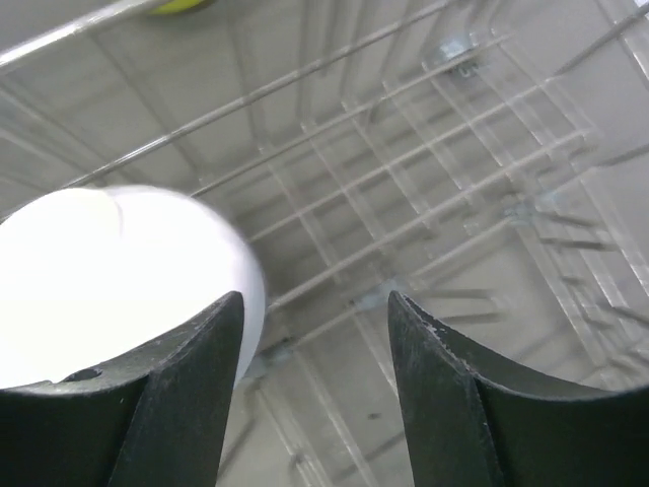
Input: how far away is pixel (267, 450) from the camera in this shot
In millimeters, please.
Output: 246
Input: how far away is the rack floor at (427, 193) from the camera in this shot
In millimeters, please.
Output: 273
Input: depth from camera for pixel (422, 216)
In millimeters, please.
Output: 271
